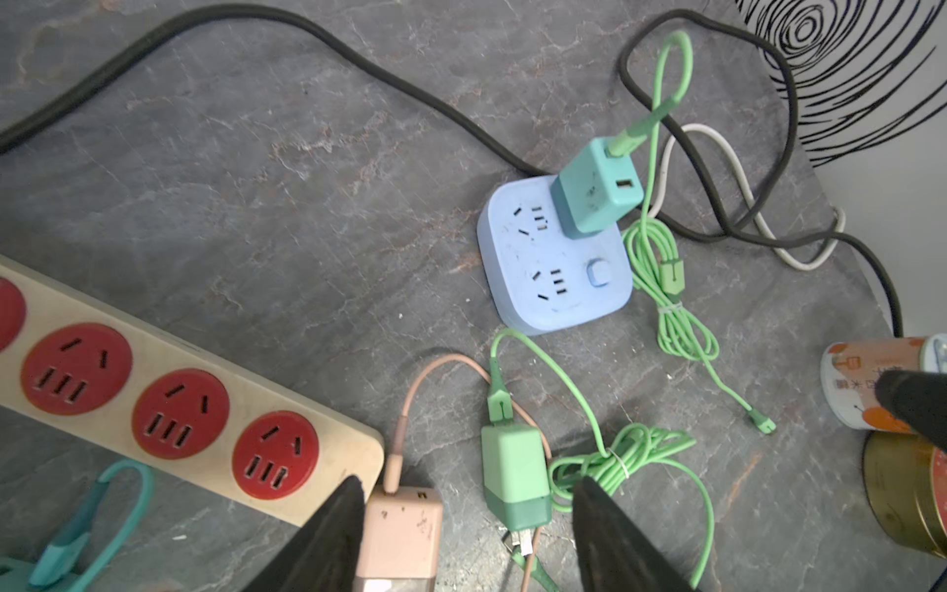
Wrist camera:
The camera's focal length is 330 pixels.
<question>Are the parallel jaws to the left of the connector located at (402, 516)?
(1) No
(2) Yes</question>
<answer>(1)</answer>
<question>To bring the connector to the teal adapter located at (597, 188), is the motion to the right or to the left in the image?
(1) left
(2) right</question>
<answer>(2)</answer>
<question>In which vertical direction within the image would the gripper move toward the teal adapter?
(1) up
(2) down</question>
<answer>(1)</answer>
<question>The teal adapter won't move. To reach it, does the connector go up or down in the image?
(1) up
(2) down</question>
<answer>(1)</answer>
